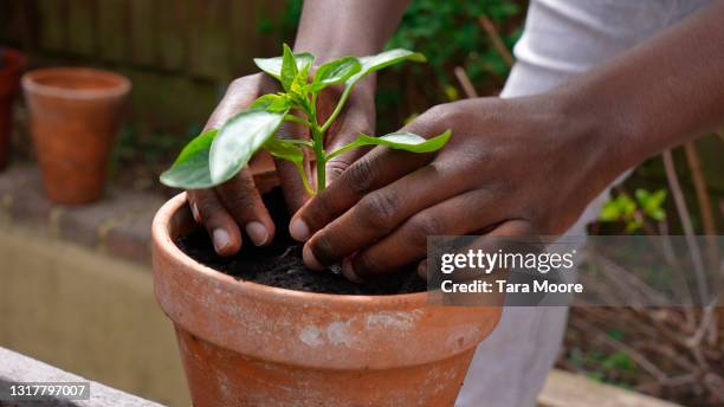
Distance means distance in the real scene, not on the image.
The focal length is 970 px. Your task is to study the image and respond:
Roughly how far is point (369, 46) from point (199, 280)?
0.54 m

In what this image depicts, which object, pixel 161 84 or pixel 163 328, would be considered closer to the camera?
pixel 163 328

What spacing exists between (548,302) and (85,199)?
74.9 inches

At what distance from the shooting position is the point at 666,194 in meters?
2.97

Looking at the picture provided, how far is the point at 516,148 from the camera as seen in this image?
100cm

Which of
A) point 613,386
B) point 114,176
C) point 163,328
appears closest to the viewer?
point 613,386

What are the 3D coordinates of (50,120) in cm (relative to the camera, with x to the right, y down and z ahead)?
(-96, -26, 297)

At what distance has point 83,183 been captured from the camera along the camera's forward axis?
303cm

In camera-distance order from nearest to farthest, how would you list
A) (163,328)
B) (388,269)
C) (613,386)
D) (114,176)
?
(388,269) → (613,386) → (163,328) → (114,176)

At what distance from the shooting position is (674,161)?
9.65 ft

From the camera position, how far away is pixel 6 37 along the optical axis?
389 cm

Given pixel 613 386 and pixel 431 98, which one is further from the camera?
pixel 431 98

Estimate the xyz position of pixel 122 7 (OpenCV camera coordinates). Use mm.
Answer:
(-903, -738, 3639)

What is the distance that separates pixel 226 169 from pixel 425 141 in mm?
200

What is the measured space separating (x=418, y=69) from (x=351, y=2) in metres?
1.75

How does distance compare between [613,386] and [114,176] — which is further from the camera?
[114,176]

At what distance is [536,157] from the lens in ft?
3.31

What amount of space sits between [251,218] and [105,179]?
2251 millimetres

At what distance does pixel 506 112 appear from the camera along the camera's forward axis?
101cm

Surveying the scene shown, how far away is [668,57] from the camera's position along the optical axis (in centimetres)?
108

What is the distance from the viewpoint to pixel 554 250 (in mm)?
1282

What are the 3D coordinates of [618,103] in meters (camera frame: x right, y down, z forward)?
(0.28, -0.11, 1.07)

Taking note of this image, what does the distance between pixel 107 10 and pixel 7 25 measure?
19.5 inches
